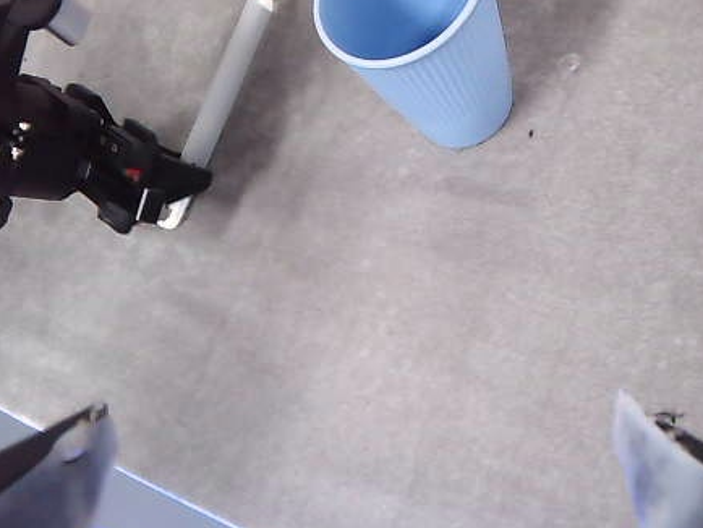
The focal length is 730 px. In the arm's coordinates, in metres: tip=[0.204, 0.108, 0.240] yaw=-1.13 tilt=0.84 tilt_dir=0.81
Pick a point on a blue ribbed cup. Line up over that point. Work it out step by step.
Blue ribbed cup: at (404, 8)
Spot straight below the gripper: (557, 526)
Gap right in the picture ≈ -0.045 m
Gap up in the picture ≈ 0.248 m
Picture right, in the arm's axes = (cos(yaw), sin(yaw)) = (cos(-1.13), sin(-1.13)) = (0.427, -0.904)
Picture up, in the arm's axes = (-sin(yaw), cos(yaw)) = (0.904, 0.427)
Move = gap right × picture right + gap up × picture up = -0.045 × (0.427, -0.904) + 0.248 × (0.904, 0.427) = (0.205, 0.147) m
Target = tip + move = (0.204, 0.108) + (0.205, 0.147) = (0.409, 0.255) m
Distance to move = √(0.205² + 0.147²) = 0.252 m
Lined up to begin with (within 0.02 m)? 0.252 ≥ 0.02, so no
